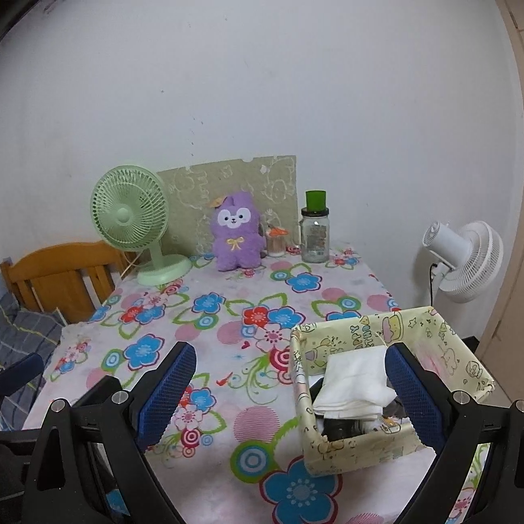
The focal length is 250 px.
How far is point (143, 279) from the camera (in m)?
0.606
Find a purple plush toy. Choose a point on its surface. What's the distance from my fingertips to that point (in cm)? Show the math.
Where the fingertips would meet: pixel (291, 344), depth ≈ 12.9 cm
Purple plush toy: pixel (236, 236), depth ≈ 62.8 cm
Forward = object depth − fingertip depth = 62.8 − 12.9 = 49.9 cm
Right of the fingertips ≈ -14.1 cm
Down from the fingertips ≈ -14.0 cm
Distance = √(forward² + right² + down²) = √(49.9² + (-14.1)² + (-14.0)²) = 53.7 cm
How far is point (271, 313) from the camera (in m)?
0.474
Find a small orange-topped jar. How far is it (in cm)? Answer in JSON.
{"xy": [275, 242], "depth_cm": 69.0}
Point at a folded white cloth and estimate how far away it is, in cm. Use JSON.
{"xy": [356, 379], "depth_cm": 21.7}
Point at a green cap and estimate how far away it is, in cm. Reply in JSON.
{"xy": [316, 200], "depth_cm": 59.5}
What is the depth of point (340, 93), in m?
0.578
